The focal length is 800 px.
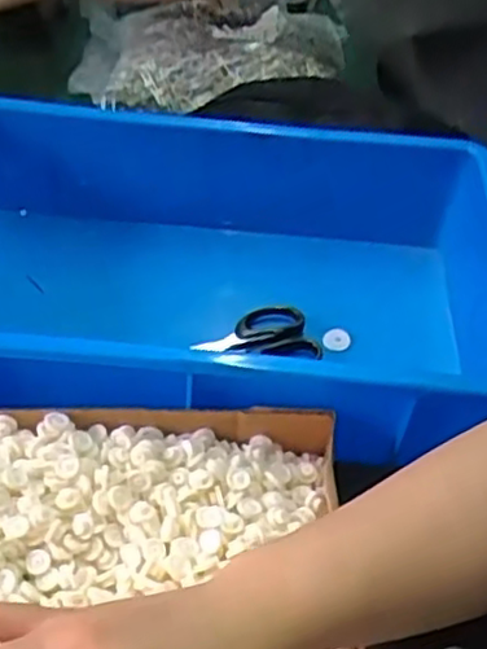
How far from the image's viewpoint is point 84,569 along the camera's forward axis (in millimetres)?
409

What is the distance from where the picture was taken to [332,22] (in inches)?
33.89

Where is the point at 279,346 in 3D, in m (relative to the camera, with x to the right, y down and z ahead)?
(0.025, 0.017, 0.572)

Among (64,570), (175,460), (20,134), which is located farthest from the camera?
(20,134)

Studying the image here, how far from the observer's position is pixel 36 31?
0.93 m

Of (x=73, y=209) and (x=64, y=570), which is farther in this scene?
(x=73, y=209)

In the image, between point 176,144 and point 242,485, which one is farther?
point 176,144

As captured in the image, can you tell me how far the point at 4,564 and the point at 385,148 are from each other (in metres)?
0.42

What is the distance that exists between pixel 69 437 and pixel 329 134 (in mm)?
324

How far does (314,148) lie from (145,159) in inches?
5.04

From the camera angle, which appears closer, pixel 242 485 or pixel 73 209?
pixel 242 485

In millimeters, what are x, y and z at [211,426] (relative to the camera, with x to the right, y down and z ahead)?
(-19, 62, 474)

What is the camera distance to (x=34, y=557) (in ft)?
1.35

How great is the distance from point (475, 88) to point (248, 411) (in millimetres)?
444

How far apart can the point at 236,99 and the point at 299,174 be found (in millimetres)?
76

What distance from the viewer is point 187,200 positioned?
0.66 m

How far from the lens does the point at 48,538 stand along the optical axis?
1.359ft

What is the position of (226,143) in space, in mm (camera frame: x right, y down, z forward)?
(-14, -131, 634)

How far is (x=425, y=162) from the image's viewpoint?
64.1cm

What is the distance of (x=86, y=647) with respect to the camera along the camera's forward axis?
0.871 ft

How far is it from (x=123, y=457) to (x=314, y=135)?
31.2cm

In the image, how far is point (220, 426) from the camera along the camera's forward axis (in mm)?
474

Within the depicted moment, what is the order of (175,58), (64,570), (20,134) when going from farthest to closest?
(175,58), (20,134), (64,570)
